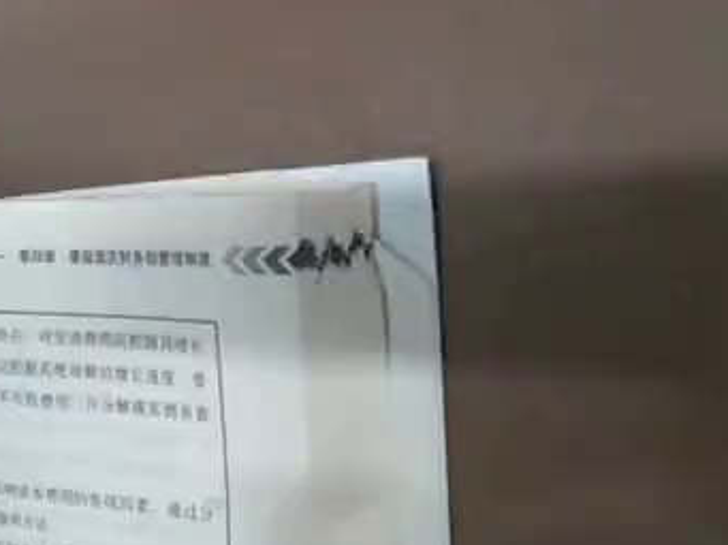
The spot at column 652, row 543 lies at roughly 0.124 meters from the camera.
The spot at column 92, row 535 is at a depth of 0.166 meters.
The spot at column 722, row 88 appears at a camera distance of 0.114 meters.
Along the camera's viewing axis, the spot at column 391, row 377 is 0.142 meters out.
